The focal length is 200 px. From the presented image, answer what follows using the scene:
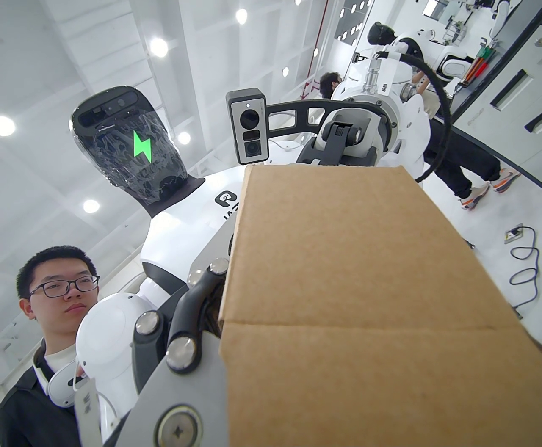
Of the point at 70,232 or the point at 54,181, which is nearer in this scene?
the point at 54,181

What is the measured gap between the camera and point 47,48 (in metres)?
2.490

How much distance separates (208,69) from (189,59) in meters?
0.497

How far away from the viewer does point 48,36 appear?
241.9 centimetres

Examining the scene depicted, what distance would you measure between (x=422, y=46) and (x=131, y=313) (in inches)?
104.00

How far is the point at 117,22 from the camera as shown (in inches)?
113.50

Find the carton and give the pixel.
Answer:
(338, 274)

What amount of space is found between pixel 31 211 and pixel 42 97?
1.952 metres

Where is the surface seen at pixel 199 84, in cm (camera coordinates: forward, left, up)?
(405.7, 123.5, 271.4)

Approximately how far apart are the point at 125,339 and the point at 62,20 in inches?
171.89

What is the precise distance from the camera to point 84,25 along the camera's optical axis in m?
2.626

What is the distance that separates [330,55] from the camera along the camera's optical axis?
6.085m

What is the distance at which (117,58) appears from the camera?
315.9 cm

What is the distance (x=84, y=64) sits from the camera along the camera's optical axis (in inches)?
114.12

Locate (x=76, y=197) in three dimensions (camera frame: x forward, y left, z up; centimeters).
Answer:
(379.5, 350.1, 39.3)

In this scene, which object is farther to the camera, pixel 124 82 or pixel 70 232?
pixel 70 232

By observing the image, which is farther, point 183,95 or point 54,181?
point 183,95

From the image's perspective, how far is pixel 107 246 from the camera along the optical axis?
4.586m
